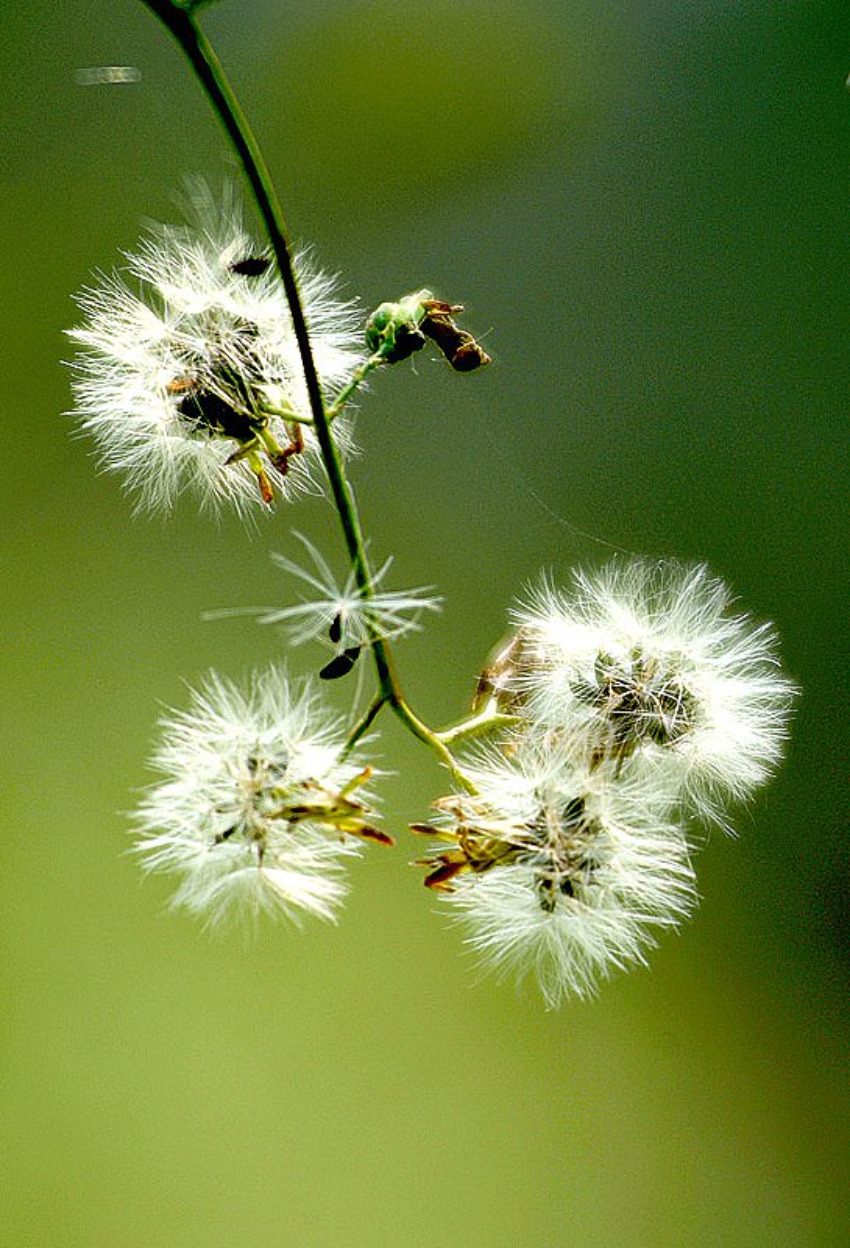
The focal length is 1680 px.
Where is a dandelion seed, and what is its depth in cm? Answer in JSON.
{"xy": [208, 364], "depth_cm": 8.5}
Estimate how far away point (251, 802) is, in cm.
8.0
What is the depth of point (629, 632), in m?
0.091
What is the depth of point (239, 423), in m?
0.084
